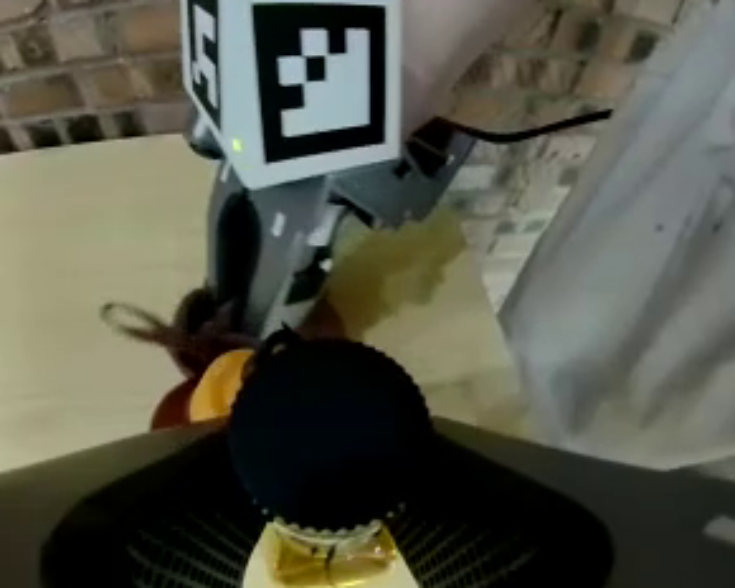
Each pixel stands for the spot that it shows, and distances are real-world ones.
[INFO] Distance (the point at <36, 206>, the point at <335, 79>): 41 cm
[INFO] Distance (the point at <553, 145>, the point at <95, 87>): 64 cm
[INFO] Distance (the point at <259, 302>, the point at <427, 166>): 12 cm
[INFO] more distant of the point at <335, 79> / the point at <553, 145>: The point at <553, 145>
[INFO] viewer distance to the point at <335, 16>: 10 cm
